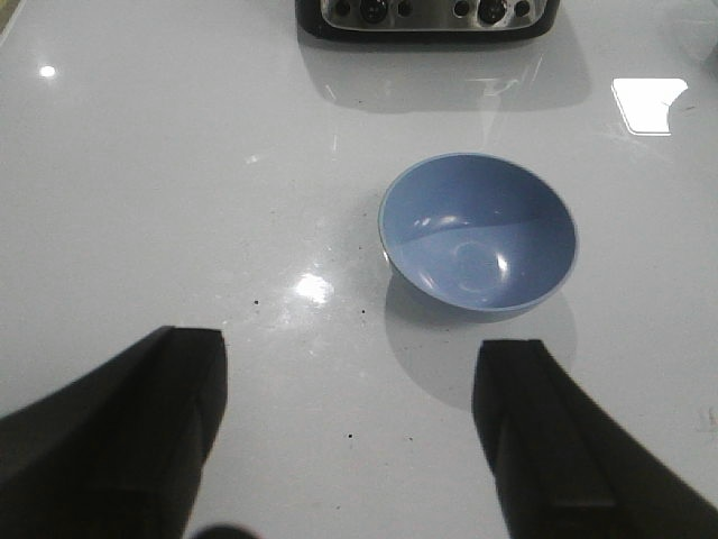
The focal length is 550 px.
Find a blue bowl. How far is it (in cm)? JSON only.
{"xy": [475, 230], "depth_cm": 43.3}
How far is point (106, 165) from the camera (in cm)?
47.5
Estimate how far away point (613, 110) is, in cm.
52.7
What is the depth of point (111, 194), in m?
0.457
